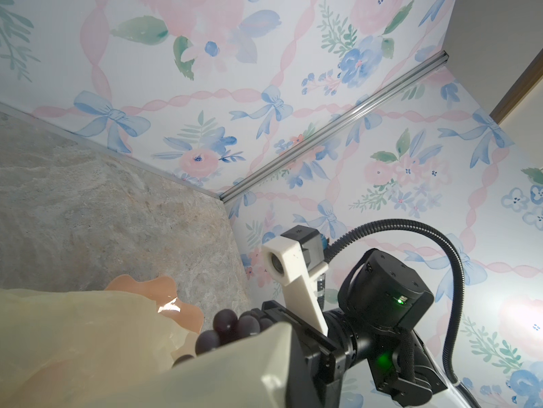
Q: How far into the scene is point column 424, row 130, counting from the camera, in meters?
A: 0.747 m.
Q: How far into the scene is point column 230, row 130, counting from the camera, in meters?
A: 0.710 m.
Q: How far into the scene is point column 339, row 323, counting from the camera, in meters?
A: 0.230 m.
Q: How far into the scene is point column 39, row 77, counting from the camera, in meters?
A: 0.428 m.
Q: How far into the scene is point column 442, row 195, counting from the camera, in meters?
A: 0.682 m.
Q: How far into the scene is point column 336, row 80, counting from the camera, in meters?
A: 0.698 m.
